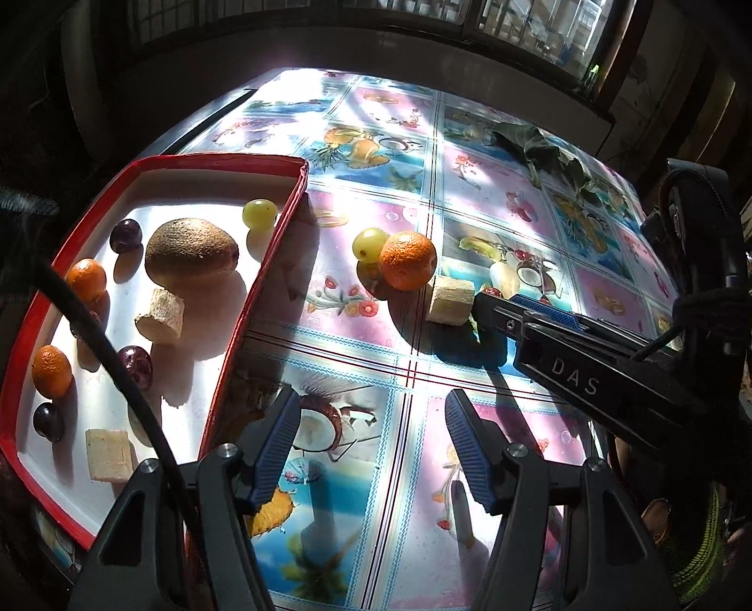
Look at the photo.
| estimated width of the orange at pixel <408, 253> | 0.03 metres |
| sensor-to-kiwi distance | 0.13 metres |
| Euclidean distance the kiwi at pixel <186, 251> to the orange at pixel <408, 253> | 0.13 metres |
